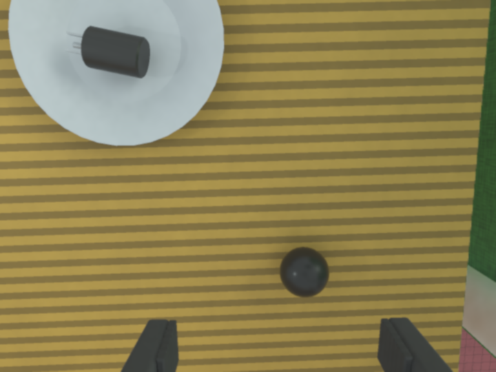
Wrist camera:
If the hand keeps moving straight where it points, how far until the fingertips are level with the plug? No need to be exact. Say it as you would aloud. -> One hundred eighty-five millimetres
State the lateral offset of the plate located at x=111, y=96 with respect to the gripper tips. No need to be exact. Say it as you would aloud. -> Left: one hundred twenty-six millimetres
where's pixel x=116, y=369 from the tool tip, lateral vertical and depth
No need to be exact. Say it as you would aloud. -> Left: one hundred forty-one millimetres, down: one hundred ninety millimetres, forward: two hundred five millimetres
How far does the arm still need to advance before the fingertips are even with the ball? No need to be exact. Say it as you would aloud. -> One hundred seventy-three millimetres
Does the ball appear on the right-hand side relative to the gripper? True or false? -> True
